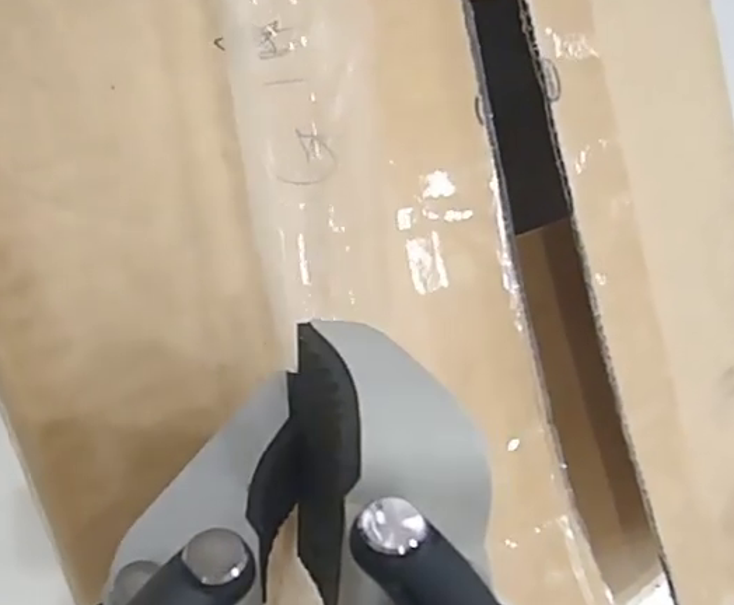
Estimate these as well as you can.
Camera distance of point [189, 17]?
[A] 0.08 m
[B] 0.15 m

B

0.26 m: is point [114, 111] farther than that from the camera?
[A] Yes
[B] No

B

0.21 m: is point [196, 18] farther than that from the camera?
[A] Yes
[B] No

B

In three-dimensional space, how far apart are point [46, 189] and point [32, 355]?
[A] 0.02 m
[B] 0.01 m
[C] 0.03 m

C

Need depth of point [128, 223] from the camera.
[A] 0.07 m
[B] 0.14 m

B

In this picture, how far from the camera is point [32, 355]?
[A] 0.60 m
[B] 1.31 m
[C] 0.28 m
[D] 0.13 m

D

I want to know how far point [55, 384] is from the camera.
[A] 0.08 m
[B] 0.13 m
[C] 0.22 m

B

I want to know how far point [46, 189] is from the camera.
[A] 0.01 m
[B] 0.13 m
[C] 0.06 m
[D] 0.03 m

B

